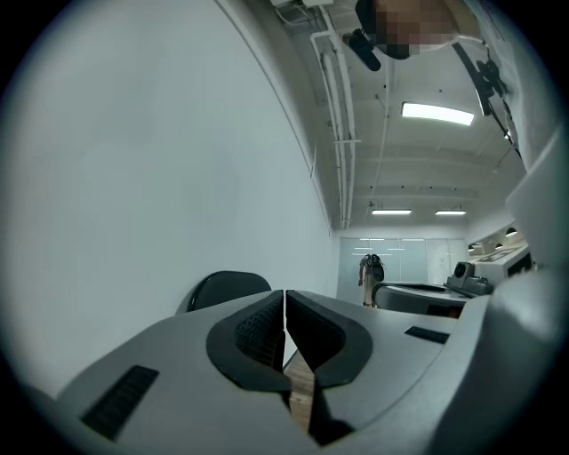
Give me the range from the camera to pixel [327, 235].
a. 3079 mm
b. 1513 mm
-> a.
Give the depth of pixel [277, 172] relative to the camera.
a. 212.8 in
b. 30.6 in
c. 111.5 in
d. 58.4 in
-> b.
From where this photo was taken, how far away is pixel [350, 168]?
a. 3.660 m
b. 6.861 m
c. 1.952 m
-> c.
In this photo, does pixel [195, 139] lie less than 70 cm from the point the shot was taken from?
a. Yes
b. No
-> a.
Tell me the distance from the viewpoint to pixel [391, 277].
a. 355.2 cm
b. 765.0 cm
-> a.
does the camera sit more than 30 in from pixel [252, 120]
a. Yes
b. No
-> b.
